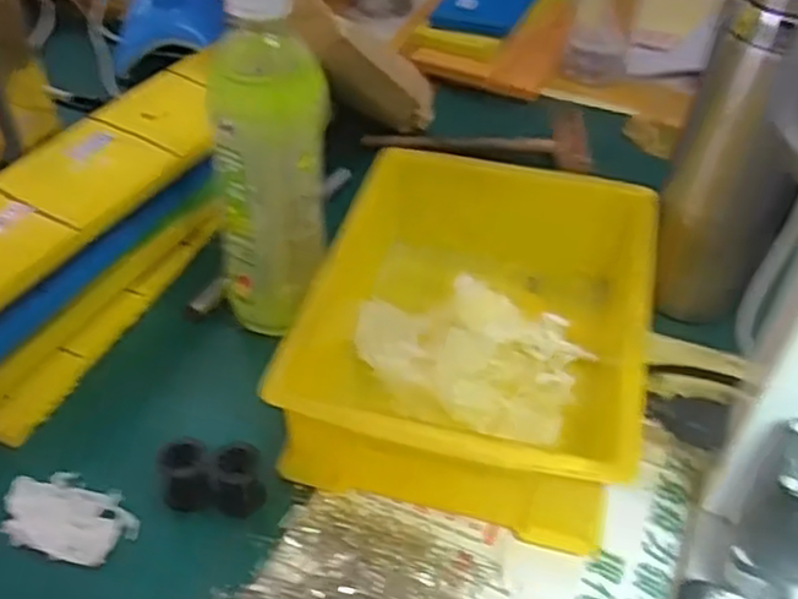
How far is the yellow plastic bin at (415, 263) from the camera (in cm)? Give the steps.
Edge pixels: (268, 365), (639, 459)
Actual span ~ 22.7 cm
Span in the image = sqrt((639 - 268)**2 + (459 - 365)**2) = 383 px
Focal length ~ 820 px
Depth = focal length * actual span / span in the image = 820 * 22.7 / 383 = 48.6 cm
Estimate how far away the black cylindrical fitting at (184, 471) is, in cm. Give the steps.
Edge pixels: (185, 438), (185, 513)
Actual span ~ 4.0 cm
Span in the image = 513 - 438 = 75 px
Depth = focal length * actual span / span in the image = 820 * 4.0 / 75 = 43.7 cm
